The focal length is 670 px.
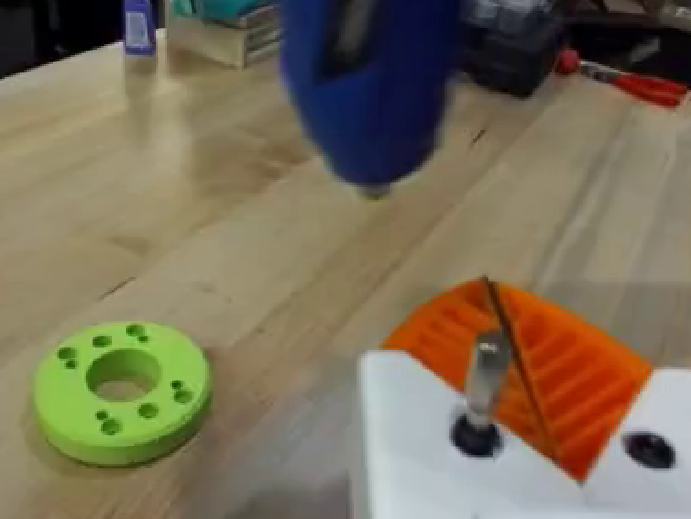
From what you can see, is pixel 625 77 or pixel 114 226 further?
pixel 625 77

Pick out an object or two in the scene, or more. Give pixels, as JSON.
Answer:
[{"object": "screw", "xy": [481, 380]}]

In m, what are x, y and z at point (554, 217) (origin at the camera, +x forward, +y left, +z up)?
(0.583, -0.180, 0.036)

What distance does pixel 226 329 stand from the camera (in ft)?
1.36

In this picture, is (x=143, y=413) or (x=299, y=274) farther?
(x=299, y=274)

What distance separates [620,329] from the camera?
18.48 inches

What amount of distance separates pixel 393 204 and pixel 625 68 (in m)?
0.56

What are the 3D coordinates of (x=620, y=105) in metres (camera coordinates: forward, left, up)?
(0.823, -0.332, 0.186)

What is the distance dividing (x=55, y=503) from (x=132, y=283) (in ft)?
0.54

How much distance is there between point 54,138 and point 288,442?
0.38 metres

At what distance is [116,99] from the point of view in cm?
65.5

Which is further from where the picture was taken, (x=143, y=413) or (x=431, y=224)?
(x=431, y=224)

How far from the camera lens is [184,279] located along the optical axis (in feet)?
1.47

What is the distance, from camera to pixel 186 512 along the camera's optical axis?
1.017ft

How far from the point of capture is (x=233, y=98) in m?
0.69

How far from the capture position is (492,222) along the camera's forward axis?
1.849 feet

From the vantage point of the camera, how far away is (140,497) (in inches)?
12.31

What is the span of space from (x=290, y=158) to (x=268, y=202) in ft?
0.26
